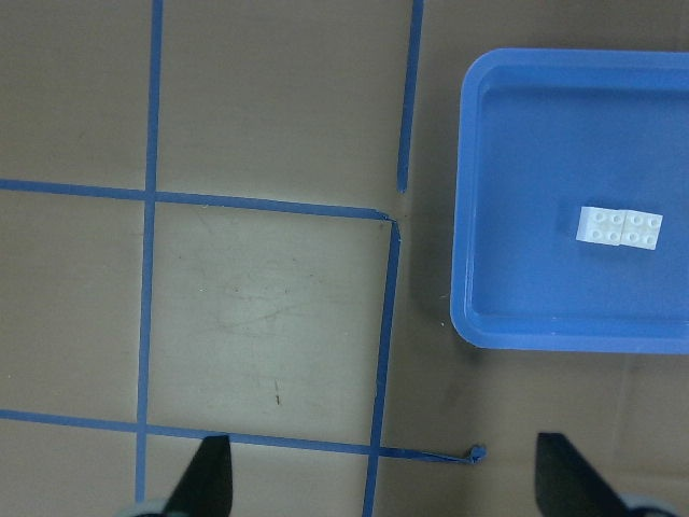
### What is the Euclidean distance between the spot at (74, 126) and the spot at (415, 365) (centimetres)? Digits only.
39.7

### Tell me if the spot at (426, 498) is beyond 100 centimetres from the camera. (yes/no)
No

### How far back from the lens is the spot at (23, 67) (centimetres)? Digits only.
46.0

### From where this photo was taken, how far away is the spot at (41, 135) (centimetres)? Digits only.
47.2

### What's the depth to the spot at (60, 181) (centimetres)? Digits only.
48.0

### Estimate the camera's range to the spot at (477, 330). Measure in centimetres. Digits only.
45.2

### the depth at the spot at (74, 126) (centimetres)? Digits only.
46.9

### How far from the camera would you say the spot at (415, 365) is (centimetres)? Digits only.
50.2

